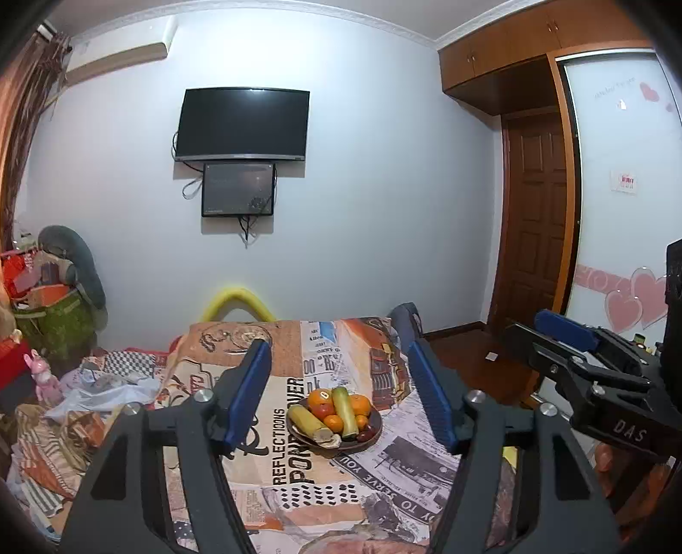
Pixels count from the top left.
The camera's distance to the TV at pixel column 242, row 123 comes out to 1.18m.
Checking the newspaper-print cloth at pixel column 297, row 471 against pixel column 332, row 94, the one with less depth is the newspaper-print cloth at pixel column 297, row 471.
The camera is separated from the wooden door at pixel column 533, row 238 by 1.70m.
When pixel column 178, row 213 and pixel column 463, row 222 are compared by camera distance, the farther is pixel column 463, row 222.
